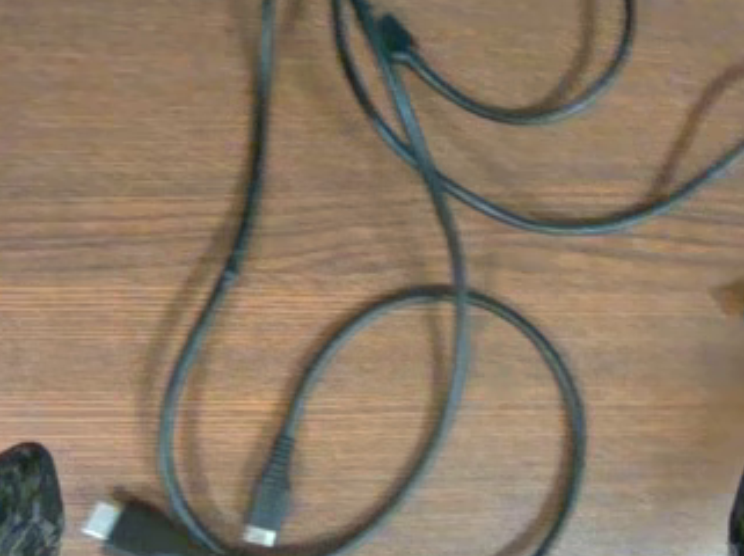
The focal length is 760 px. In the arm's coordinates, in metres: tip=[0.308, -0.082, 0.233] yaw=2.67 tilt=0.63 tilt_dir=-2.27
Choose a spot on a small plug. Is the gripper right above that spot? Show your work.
Small plug: at (274, 487)
Where the gripper would land: (319, 384)
Offset right in the picture: about -0.018 m
Offset up in the picture: about -0.044 m
Picture right, in the arm's axes = (cos(yaw), sin(yaw)) = (cos(2.67), sin(2.67)) = (-0.891, 0.454)
Picture up, in the arm's axes = (-sin(yaw), cos(yaw)) = (-0.454, -0.891)
Move = offset right * picture right + offset up * picture up = -0.018 * (-0.891, 0.454) + (-0.044) * (-0.454, -0.891) = (0.036, 0.031) m
Goal = tip + move = (0.308, -0.082) + (0.036, 0.031) = (0.344, -0.051) m
Length of the move = sqrt(0.036^2 + 0.031^2) = 0.048 m
Lined up (within 0.02 m)? 0.048 >= 0.02, so no
